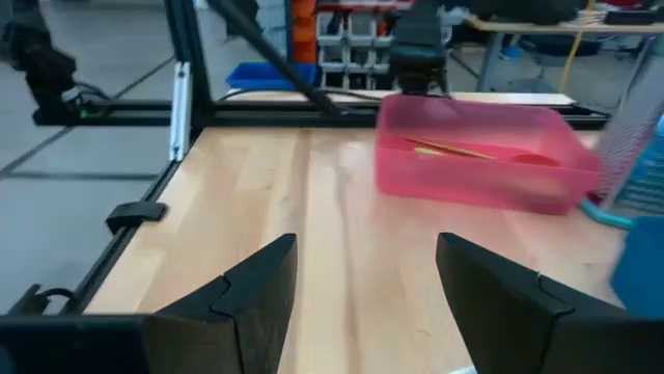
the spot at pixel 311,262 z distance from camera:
0.336 m.
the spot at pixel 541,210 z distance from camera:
0.412 m.
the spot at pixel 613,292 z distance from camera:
0.314 m.
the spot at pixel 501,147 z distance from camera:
0.539 m.
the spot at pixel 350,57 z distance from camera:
2.144 m.
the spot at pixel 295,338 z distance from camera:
0.270 m.
